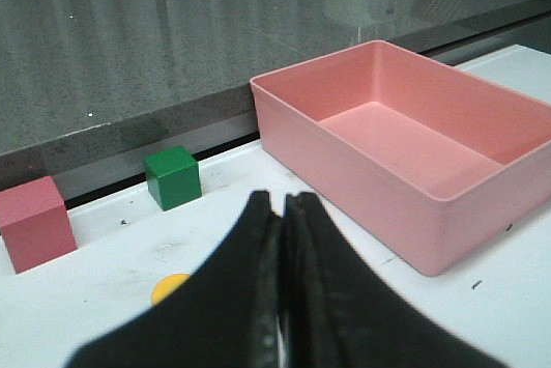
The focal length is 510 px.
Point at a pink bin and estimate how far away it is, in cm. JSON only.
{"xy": [430, 152], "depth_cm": 67.7}
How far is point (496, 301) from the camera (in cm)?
46.2
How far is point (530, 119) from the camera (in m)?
0.60
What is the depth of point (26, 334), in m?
0.45
